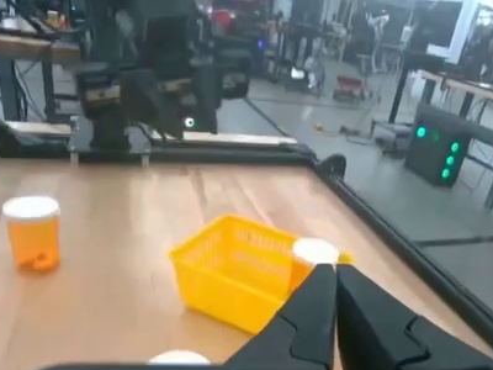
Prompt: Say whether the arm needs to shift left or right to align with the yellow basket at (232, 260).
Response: left

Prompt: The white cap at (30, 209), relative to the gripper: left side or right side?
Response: left

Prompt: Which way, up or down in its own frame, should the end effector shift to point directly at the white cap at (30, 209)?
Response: down

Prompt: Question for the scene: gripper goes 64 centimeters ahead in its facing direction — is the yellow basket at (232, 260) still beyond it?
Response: no

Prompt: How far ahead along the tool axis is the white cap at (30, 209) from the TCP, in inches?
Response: 10.0 inches

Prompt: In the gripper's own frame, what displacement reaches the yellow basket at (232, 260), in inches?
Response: 3.2 inches to the left, then 5.7 inches down, then 12.1 inches forward

